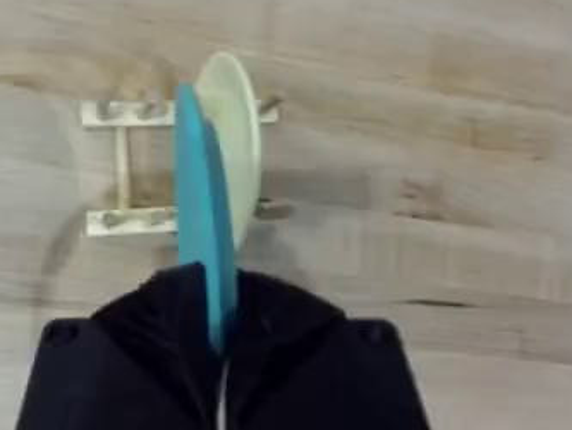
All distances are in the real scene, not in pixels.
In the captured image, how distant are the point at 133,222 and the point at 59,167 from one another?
0.199ft

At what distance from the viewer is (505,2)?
18.90 inches

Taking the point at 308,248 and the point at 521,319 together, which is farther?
the point at 521,319

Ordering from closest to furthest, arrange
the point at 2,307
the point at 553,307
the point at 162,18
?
1. the point at 2,307
2. the point at 162,18
3. the point at 553,307

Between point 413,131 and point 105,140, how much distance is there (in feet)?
0.701

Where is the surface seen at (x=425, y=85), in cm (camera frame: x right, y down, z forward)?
(9.7, -9.1, 46.2)

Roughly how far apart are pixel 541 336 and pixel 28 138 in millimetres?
389

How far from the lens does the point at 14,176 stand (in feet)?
1.254

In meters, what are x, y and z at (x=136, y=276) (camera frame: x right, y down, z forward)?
(-0.098, 0.040, 0.402)

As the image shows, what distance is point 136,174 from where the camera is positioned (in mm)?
402

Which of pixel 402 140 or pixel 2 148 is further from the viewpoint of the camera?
pixel 402 140

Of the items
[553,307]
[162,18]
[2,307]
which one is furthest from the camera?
[553,307]

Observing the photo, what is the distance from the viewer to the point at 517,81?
1.581ft

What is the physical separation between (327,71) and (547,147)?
6.91 inches

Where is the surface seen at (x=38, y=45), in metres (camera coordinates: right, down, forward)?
(-0.157, -0.108, 0.388)

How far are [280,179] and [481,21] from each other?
0.617 feet

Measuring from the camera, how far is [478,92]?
18.62 inches

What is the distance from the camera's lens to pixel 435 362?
46.0 cm

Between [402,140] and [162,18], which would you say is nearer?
[162,18]

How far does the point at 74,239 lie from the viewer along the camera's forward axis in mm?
392

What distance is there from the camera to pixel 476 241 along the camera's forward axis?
1.544 feet

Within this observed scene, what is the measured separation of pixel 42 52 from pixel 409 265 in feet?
0.940

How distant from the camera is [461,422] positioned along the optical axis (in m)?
0.465
